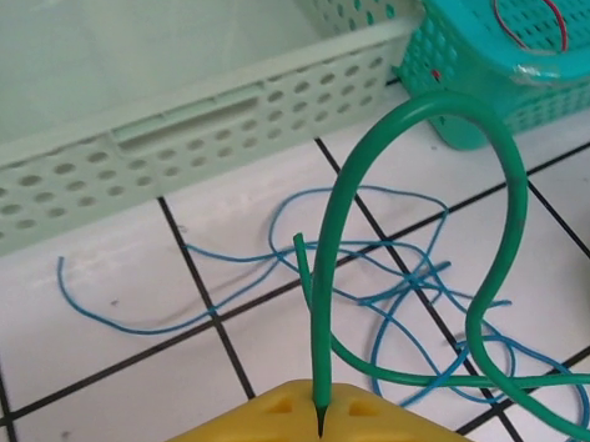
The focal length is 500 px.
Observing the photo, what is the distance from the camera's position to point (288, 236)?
0.884 feet

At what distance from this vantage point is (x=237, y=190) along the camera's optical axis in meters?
0.283

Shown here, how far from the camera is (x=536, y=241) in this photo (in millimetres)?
272

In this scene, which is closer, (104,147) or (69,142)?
(69,142)

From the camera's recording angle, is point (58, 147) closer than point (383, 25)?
Yes

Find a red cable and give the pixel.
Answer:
(495,1)

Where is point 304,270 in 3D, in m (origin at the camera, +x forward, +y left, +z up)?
(0.256, -0.005, -0.026)

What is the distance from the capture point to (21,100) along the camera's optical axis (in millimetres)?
308

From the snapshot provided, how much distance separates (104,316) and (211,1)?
23.8 centimetres

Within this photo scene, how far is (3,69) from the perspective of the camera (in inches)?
12.62

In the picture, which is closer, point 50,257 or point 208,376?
point 208,376

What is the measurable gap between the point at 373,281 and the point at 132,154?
0.441 ft

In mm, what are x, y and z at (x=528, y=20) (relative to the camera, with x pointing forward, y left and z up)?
(358, -173, 148)

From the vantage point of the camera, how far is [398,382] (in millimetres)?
226

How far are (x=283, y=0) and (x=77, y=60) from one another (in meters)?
0.149

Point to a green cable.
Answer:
(348,175)

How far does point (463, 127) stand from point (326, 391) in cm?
23.0

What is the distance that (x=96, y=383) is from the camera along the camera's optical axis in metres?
0.229

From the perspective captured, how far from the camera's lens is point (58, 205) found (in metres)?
0.241
